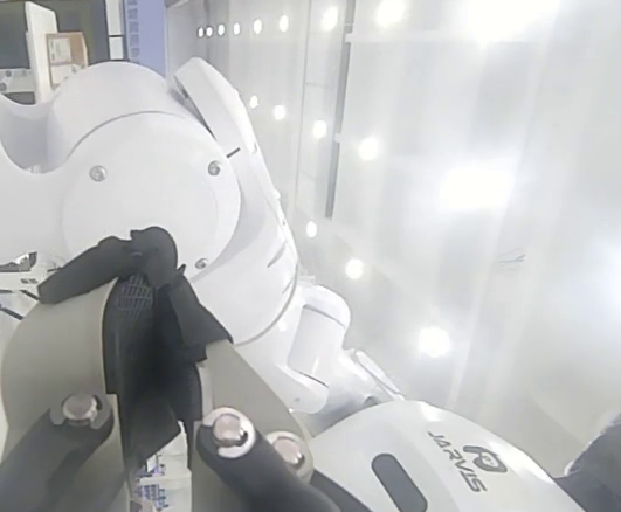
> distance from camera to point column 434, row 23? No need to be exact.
About 211 inches
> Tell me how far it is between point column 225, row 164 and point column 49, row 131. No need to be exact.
About 3 inches
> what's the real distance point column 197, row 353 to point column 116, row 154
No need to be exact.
About 4 inches
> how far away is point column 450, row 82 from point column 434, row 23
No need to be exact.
About 22 inches
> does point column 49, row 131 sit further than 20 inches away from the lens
No
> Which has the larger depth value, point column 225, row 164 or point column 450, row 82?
Point column 450, row 82
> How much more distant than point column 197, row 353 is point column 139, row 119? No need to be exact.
About 3 inches
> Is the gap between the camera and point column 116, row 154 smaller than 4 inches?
No
